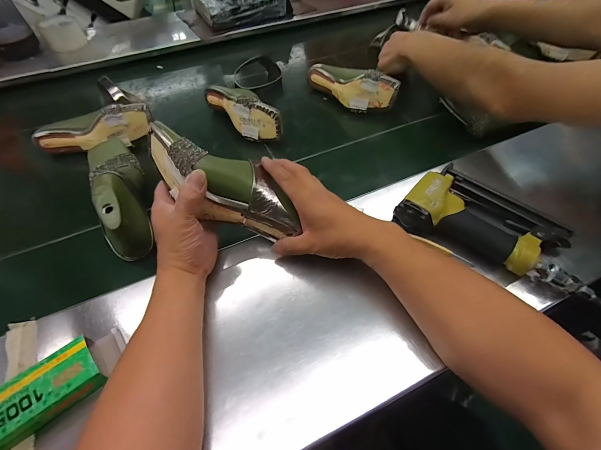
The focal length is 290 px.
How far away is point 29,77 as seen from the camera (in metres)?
0.736

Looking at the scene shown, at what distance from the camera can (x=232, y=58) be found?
108.2 cm

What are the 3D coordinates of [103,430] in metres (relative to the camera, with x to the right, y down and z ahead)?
(-0.145, 0.151, 0.216)

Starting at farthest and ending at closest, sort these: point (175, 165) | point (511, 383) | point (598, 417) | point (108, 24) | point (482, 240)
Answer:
point (108, 24), point (482, 240), point (175, 165), point (511, 383), point (598, 417)

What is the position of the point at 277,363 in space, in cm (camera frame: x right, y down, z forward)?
(-2.5, 15.1, 32.0)

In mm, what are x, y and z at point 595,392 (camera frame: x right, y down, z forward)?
(225, 128, 225)

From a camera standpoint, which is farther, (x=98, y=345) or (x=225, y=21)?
(x=225, y=21)

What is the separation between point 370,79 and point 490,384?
0.554 m

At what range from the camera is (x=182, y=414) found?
0.257 m

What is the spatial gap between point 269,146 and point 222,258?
0.951ft

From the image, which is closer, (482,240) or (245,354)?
(245,354)

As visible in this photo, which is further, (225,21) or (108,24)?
(108,24)

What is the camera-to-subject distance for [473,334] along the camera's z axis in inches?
10.95

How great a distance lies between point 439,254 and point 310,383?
19.2 cm

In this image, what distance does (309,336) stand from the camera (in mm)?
337

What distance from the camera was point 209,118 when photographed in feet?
2.188

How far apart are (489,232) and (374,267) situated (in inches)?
6.65

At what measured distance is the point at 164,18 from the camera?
112.5 cm

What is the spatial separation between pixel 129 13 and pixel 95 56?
0.199m

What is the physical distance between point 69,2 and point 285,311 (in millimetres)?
1283

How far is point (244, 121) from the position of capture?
1.866 feet

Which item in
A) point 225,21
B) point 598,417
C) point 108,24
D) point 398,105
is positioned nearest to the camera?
point 598,417

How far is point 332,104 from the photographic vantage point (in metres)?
0.698
